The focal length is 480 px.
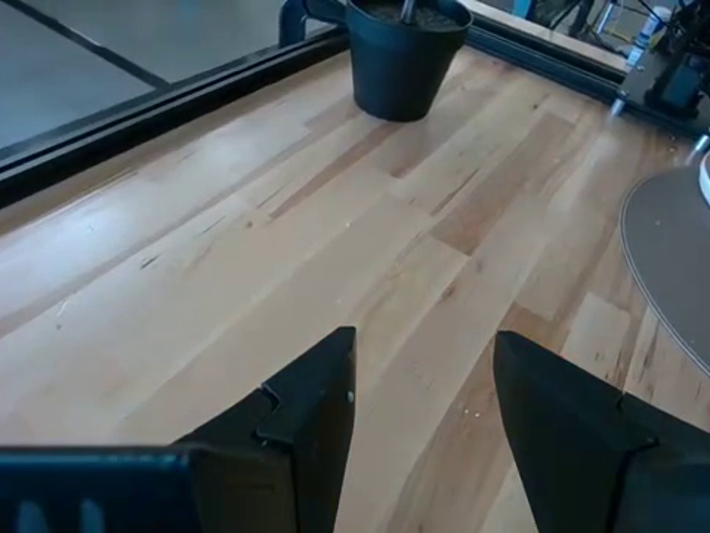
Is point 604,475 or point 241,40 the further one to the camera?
point 241,40

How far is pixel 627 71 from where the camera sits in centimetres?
65.3

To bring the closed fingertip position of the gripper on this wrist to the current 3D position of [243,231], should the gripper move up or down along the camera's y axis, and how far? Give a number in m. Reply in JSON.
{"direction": "up", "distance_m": 0.046}

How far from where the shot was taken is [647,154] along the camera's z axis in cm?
53.3

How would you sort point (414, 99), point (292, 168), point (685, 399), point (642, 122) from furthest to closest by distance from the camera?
point (642, 122), point (414, 99), point (292, 168), point (685, 399)

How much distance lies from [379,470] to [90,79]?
2450 millimetres

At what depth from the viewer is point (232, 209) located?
38.2 centimetres

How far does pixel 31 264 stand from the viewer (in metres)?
0.324

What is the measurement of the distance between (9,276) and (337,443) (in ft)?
1.034

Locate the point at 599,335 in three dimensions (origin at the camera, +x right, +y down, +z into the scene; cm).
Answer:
(17.9, 5.0, 33.5)

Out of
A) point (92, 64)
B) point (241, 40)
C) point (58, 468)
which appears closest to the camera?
point (58, 468)

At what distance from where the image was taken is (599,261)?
1.281ft

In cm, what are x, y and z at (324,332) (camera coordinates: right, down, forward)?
(-1.9, 4.3, 31.2)

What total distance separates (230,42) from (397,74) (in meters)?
2.510

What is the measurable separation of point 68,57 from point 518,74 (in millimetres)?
2369

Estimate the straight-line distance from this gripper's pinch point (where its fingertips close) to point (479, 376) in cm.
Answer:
20.8

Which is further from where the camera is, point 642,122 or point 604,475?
point 642,122

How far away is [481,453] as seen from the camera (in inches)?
10.46

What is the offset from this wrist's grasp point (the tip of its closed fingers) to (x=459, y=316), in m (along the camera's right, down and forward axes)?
(0.055, 0.015, 0.226)

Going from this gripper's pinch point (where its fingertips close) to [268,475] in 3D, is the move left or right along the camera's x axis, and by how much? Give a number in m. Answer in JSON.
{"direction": "left", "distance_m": 0.027}

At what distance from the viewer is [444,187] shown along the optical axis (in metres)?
0.437

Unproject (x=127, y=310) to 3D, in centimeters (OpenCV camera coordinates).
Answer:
(-14.0, 2.7, 30.8)

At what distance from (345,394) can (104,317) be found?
0.262 m

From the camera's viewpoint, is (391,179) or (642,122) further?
(642,122)

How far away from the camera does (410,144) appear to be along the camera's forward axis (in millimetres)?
481

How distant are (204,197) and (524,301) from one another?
0.853 ft

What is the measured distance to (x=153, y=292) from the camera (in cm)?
31.9
